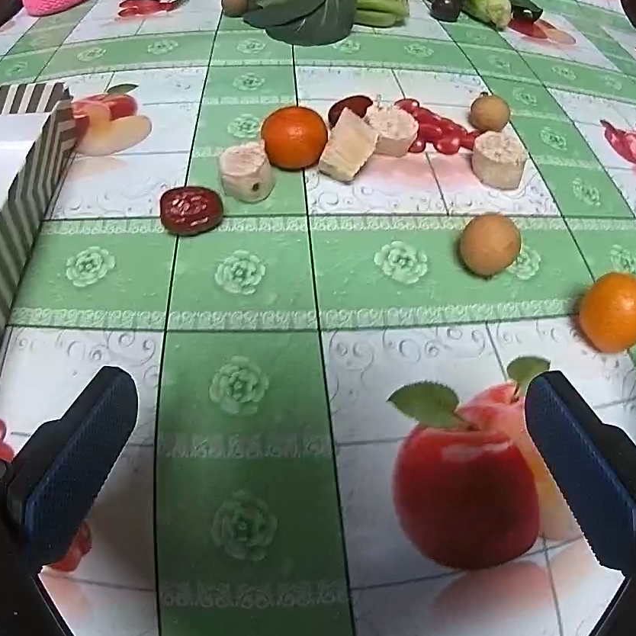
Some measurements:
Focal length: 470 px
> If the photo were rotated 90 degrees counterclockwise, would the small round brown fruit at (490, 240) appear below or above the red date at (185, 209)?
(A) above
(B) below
A
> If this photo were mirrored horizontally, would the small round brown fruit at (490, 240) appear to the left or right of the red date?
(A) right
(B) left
B
